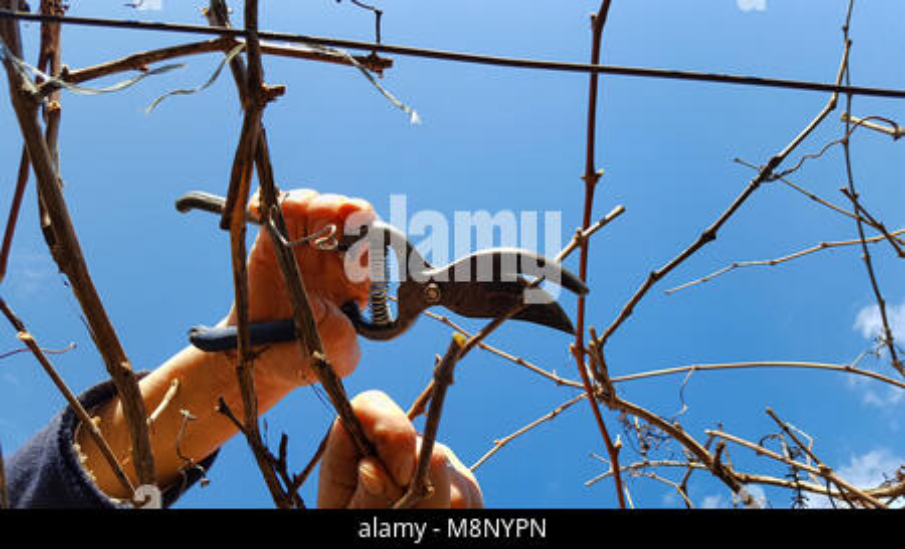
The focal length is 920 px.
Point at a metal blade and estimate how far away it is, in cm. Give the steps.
Position in the image: (503, 302)
Edges: (441, 290), (568, 316)
Apparent size = √((568 − 441)² + (316 − 290)²) = 130 px
Actual size ≈ 6.9 cm
Distance = focal length × actual size / apparent size = 920 × 6.9 / 130 = 48.8 cm
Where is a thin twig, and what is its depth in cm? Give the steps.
Position in the image: (202, 49)
Edges: (41, 89), (391, 61)
Apparent size = √((391 − 41)² + (89 − 61)²) = 351 px
Actual size ≈ 16.0 cm
Distance = focal length × actual size / apparent size = 920 × 16.0 / 351 = 41.9 cm
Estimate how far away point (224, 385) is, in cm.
54.0
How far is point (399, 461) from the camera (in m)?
0.48
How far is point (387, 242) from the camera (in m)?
0.52
